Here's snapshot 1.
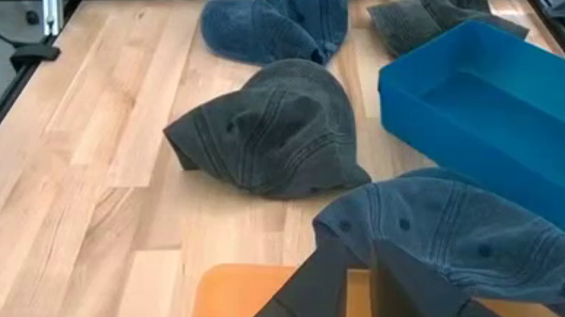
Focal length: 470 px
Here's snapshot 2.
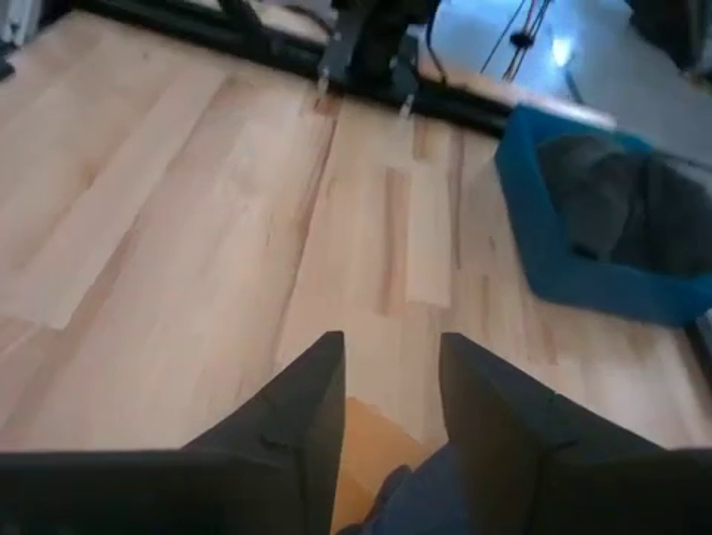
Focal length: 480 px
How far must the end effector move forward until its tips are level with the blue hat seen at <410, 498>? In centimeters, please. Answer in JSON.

{"answer_cm": 8}

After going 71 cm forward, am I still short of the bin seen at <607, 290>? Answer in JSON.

{"answer": false}

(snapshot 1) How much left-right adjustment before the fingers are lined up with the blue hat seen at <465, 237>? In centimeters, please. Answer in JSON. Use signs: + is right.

{"right_cm": 10}

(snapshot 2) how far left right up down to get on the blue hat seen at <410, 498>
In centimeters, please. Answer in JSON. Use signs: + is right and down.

{"right_cm": 2, "down_cm": 12}

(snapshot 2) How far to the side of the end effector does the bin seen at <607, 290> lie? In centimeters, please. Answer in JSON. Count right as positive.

{"right_cm": 21}

